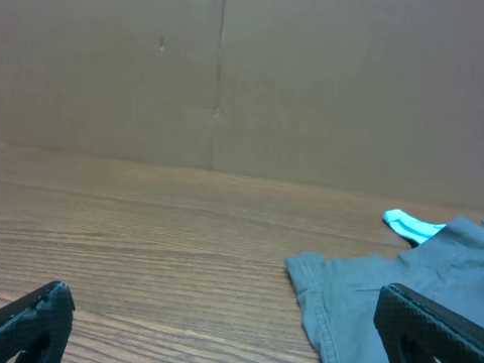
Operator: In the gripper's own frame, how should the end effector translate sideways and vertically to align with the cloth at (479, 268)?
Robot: Right: 286 mm, then down: 171 mm.
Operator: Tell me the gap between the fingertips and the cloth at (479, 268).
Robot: Approx. 400 mm.
